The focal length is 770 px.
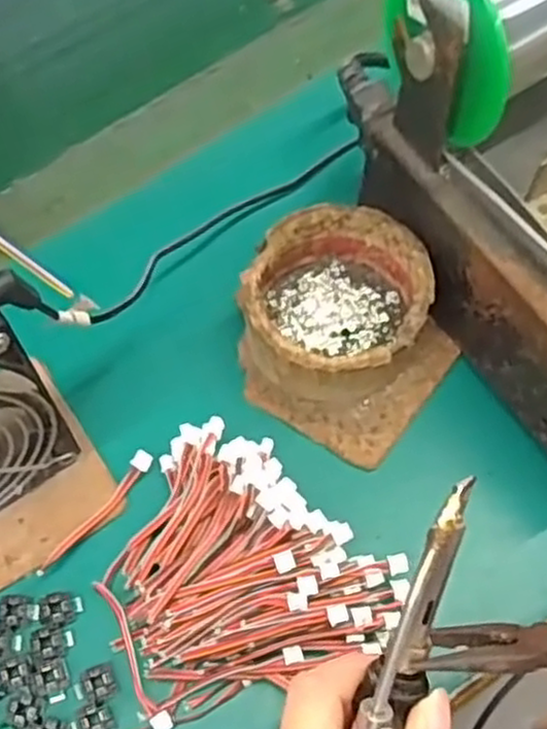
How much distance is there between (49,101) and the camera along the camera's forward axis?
1.573ft

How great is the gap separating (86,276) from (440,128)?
7.29 inches

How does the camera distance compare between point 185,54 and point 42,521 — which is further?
point 185,54

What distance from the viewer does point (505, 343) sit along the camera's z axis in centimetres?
35.4

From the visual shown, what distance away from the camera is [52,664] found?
0.31 m

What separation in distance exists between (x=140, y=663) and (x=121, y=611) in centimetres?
2.5

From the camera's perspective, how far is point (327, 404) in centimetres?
37.7

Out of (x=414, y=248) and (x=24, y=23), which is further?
(x=24, y=23)

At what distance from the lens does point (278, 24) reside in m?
0.50

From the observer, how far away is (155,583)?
0.32 metres

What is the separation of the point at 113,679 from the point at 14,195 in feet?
0.87

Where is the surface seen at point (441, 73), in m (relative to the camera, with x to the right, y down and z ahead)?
(0.062, -0.105, 0.325)

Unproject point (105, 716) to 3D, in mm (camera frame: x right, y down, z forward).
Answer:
(-72, 150, 301)

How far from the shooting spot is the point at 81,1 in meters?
0.51

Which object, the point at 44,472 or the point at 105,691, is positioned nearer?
the point at 105,691

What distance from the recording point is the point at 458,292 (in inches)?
14.44

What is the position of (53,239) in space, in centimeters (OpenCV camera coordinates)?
(-11.8, -6.2, 42.1)

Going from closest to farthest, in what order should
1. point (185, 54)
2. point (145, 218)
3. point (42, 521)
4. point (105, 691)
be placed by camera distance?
point (105, 691), point (42, 521), point (145, 218), point (185, 54)

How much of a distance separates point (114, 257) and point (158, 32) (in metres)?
0.16

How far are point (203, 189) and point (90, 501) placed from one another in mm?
182

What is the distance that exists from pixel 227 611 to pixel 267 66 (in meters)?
0.32

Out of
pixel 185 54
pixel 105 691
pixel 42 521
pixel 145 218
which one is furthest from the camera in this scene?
pixel 185 54

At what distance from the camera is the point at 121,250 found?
41.9 cm
